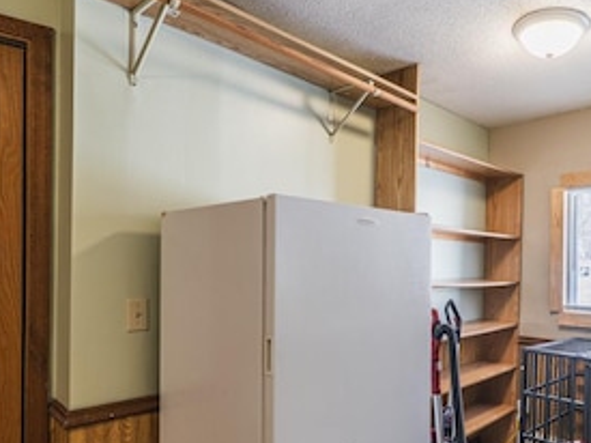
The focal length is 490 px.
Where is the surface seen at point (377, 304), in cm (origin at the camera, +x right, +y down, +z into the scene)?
(30, 29, 165)

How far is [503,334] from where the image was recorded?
326cm

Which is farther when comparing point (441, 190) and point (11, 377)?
point (441, 190)

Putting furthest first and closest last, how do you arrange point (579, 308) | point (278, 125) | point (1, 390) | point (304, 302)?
point (579, 308) → point (278, 125) → point (1, 390) → point (304, 302)

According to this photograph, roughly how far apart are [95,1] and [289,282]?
1.25 metres

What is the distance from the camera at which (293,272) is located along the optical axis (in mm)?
1430

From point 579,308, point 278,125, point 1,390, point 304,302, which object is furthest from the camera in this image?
point 579,308

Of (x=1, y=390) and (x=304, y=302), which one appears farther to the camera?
(x=1, y=390)

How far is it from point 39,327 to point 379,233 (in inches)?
48.6

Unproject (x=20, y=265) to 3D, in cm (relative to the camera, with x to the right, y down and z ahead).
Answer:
(-89, 17, 192)

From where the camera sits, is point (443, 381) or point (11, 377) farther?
point (443, 381)

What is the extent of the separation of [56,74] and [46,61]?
5 centimetres

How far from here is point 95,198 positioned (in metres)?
1.90

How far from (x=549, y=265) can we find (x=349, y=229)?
7.21 ft

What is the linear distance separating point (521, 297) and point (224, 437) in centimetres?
251

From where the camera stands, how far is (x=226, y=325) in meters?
1.55

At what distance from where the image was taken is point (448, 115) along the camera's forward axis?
3281 millimetres

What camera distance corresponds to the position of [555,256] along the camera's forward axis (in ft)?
9.84

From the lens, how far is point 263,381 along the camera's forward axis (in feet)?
4.59

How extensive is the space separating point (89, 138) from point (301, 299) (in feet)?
3.19

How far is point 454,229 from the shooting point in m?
2.94

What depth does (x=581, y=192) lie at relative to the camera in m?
3.00

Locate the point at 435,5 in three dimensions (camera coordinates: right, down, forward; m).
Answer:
(0.60, -0.88, 1.99)
